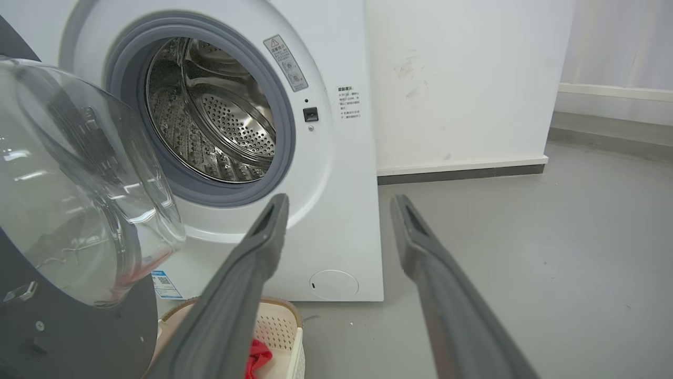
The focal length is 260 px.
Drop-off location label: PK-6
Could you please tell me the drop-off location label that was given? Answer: The drop-off location label is PK-6.
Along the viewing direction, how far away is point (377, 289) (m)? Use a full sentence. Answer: The camera is separated from point (377, 289) by 0.602 m.
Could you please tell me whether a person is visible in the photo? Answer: No, there is no person visible in the photo.
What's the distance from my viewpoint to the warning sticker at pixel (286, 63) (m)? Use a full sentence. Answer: The warning sticker at pixel (286, 63) lies at roughly 0.385 m from the camera.
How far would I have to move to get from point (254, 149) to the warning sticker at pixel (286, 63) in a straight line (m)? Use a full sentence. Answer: The estimated distance from the warning sticker at pixel (286, 63) to point (254, 149) is 0.556 m.
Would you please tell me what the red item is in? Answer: The red item is in the light-coloured basket.
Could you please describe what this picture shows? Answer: A gripper's two dark fingers reach toward an open white front-loading washing machine with an empty metal drum, with a light-coloured basket holding something red on the grey floor.
